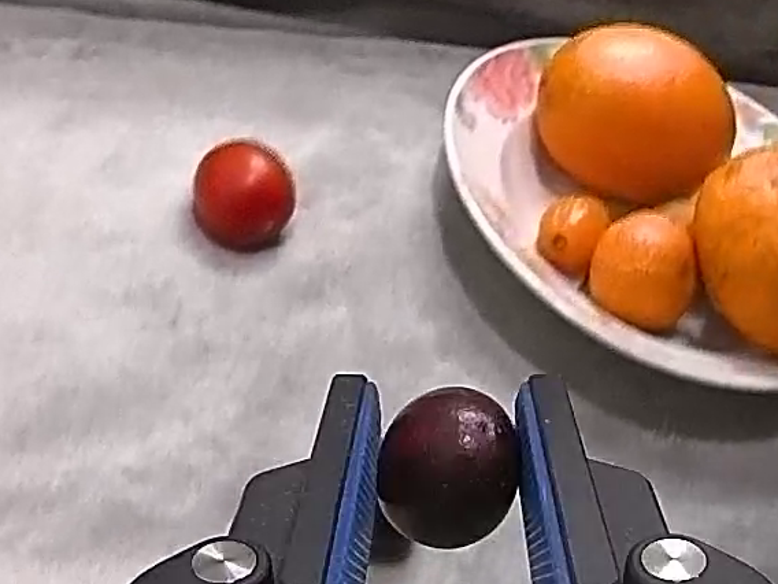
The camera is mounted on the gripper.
If this were one lens of a stereo pair, which would show the larger disparity between left and right images: the red tomato at (240, 191) or the dark round fruit at (445, 481)?
=> The dark round fruit.
Would the red tomato at (240, 191) need a longer hook than the dark round fruit at (445, 481) to pull it in to the camera?
=> Yes.
In a y-up frame laid over the photo, is the y component of the offset vector from the red tomato at (240, 191) toward the dark round fruit at (445, 481) negative or positive?
=> Negative.
Which border of the image, right or left, is farther from the red tomato at (240, 191)?
=> Right.
Would shifting the dark round fruit at (445, 481) to the left, in the camera's view, reduce its clearance from the red tomato at (240, 191)?
=> Yes.
